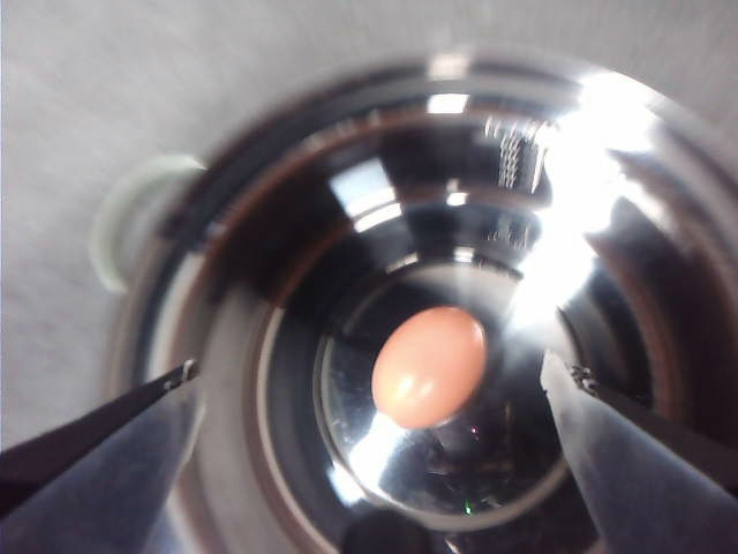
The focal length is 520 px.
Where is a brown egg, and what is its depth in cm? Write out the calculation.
Location: (429, 366)
Endpoints: (392, 418), (468, 314)
Apparent size = √((468 - 392)² + (418 - 314)²) = 129 px
True size ≈ 5.5 cm
Depth = focal length · true size / apparent size = 520 · 5.5 / 129 = 22.2 cm
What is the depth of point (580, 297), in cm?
25.4
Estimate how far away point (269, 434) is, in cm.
24.1
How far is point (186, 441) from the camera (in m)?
0.120
